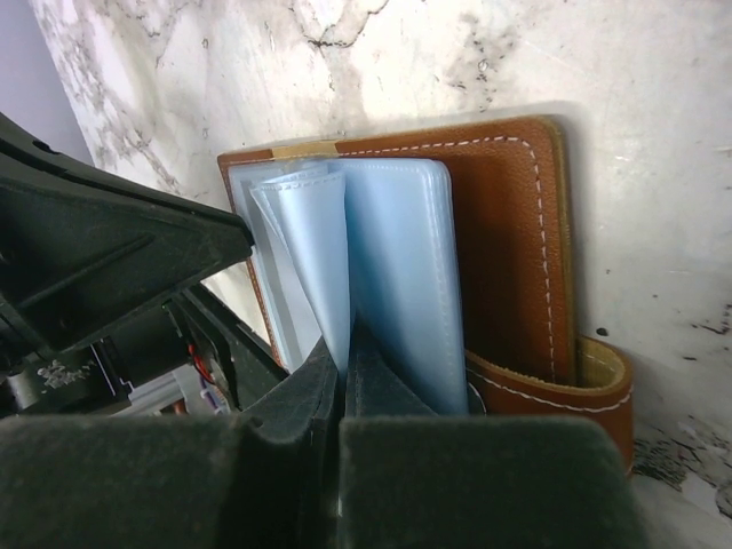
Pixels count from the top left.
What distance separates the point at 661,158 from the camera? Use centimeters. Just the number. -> 6
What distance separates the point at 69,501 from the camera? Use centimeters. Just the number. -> 3
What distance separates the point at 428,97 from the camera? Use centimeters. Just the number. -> 9
